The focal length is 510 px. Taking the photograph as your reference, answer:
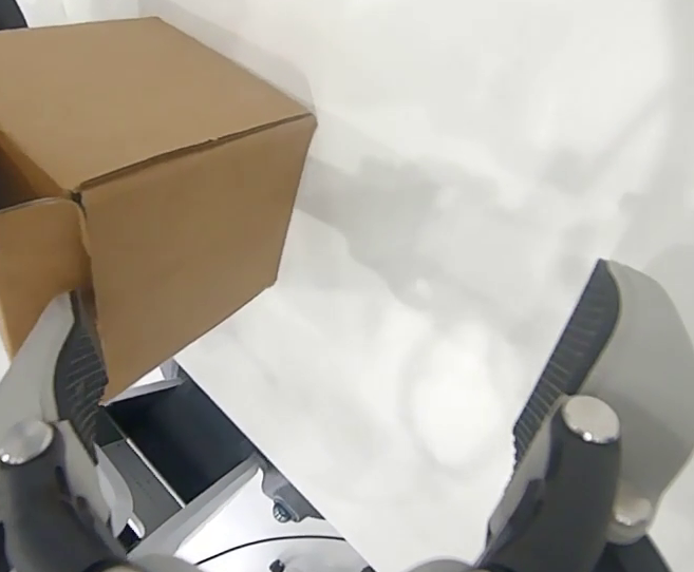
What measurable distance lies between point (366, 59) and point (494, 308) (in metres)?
0.081

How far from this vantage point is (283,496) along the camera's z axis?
98.4cm

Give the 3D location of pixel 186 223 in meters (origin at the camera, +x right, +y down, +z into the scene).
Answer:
(-0.041, -0.016, 0.131)

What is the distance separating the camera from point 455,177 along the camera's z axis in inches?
5.68

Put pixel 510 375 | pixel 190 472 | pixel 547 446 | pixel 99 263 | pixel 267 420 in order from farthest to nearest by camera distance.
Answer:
pixel 190 472, pixel 267 420, pixel 510 375, pixel 99 263, pixel 547 446

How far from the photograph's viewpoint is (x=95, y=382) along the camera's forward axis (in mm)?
100

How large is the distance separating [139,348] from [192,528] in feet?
1.963

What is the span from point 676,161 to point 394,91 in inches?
2.70

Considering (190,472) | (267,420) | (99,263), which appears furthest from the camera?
(190,472)

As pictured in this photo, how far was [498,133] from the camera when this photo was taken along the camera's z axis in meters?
0.133

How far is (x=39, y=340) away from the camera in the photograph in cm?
9.4

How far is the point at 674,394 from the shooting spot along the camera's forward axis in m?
0.081

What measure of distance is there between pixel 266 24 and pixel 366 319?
0.342ft

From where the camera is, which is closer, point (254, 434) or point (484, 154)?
point (484, 154)

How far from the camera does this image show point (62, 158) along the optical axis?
0.328 ft

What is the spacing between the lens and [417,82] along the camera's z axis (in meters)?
0.138

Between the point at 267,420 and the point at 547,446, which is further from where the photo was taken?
the point at 267,420

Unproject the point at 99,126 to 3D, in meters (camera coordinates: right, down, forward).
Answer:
(-0.058, -0.038, 0.114)

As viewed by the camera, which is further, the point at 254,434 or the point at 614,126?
the point at 254,434

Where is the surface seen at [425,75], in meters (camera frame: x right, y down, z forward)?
(0.022, -0.055, 0.136)

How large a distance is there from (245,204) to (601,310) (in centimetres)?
9.9

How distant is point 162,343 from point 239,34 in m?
0.103

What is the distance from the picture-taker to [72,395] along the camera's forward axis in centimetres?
9.0
